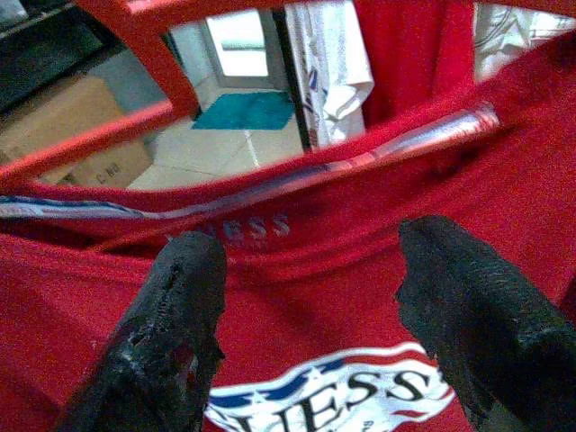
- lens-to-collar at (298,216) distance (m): 0.133
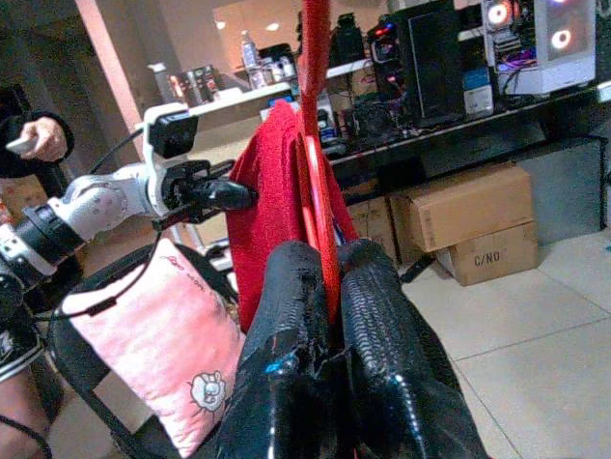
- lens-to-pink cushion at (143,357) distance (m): 0.771
